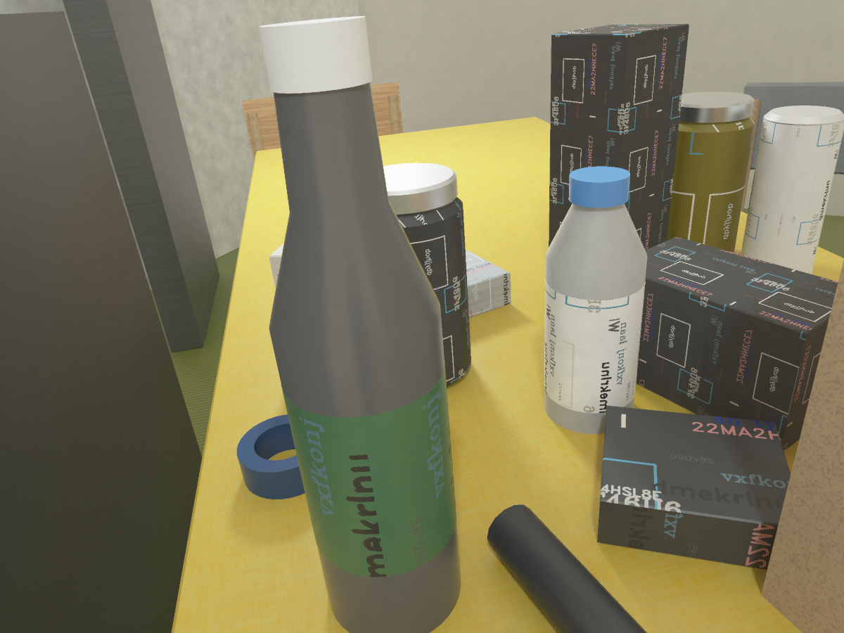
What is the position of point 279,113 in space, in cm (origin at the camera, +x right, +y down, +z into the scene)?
(-4.1, -5.9, 18.2)

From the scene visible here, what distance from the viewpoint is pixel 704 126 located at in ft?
1.620

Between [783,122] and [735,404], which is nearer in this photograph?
[735,404]

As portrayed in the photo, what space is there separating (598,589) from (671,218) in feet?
1.236

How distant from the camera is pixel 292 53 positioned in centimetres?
16.9

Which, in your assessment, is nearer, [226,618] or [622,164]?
[226,618]

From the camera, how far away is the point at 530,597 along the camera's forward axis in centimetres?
27.2

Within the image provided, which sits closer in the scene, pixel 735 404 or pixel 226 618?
pixel 226 618

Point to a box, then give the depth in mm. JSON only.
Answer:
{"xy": [618, 115], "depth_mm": 450}

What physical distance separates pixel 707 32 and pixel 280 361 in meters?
3.195

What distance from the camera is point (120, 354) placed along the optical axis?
1004 mm

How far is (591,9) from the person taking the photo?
3.014m

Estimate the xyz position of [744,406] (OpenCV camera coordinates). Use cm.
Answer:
(17.6, 4.9, 34.4)

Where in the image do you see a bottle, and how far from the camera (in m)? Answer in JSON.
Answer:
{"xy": [359, 345], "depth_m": 0.194}

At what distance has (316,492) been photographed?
0.230 meters

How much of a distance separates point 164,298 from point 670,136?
1969 mm

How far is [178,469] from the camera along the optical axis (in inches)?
48.14

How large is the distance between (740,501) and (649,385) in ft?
0.416

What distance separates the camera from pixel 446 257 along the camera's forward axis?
0.374 m
